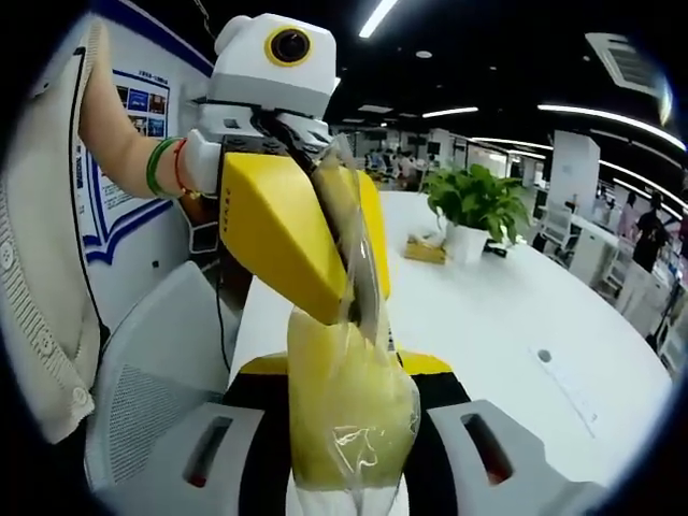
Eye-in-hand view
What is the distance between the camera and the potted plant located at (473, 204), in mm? 543 mm
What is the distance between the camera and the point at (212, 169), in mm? 70 mm
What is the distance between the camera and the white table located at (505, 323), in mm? 412 mm
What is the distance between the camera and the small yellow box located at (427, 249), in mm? 660 mm
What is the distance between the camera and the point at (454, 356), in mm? 350 mm
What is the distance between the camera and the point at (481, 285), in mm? 557 mm
